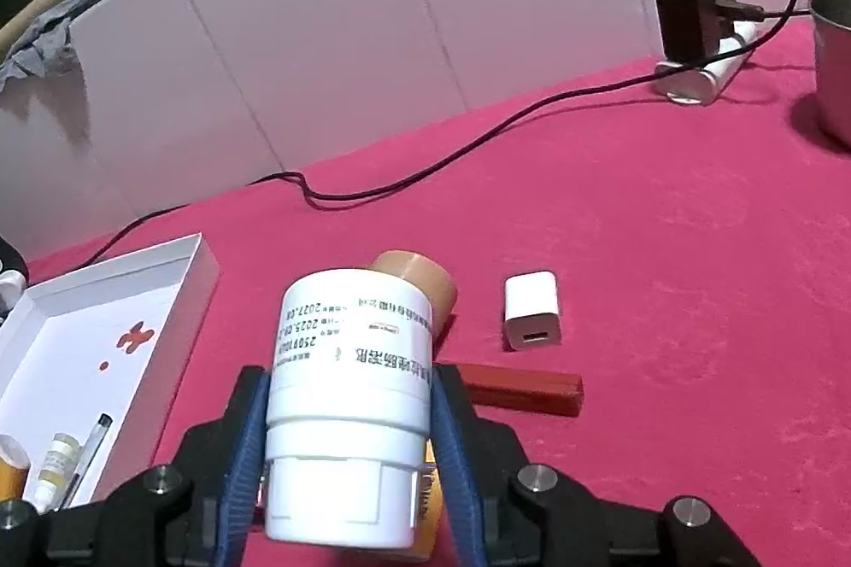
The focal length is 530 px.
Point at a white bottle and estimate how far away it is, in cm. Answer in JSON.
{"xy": [349, 408], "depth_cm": 9.8}
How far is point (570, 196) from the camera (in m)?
0.327
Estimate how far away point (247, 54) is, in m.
0.469
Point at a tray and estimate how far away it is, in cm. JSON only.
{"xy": [182, 339], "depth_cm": 35.7}
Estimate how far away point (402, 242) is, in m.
0.367
